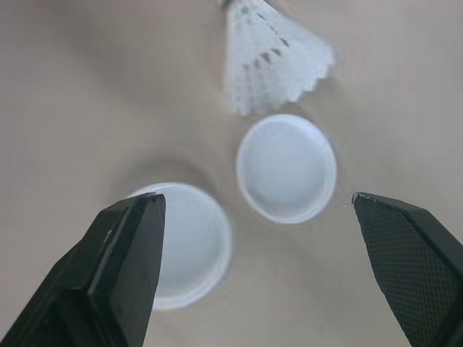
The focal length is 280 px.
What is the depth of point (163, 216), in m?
0.100
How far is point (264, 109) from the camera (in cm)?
18.6
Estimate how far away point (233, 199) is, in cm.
17.5
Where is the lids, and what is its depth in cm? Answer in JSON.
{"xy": [287, 168], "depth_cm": 18.6}
